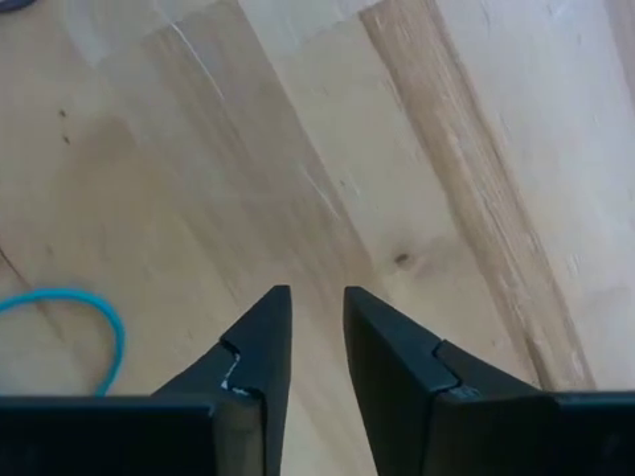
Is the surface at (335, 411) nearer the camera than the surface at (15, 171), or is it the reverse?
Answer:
the surface at (15, 171)
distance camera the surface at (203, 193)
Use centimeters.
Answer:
12.1 cm, roughly.
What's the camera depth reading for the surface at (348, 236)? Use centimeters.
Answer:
Its depth is about 13.7 cm.
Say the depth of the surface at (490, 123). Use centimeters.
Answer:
14.6 cm.
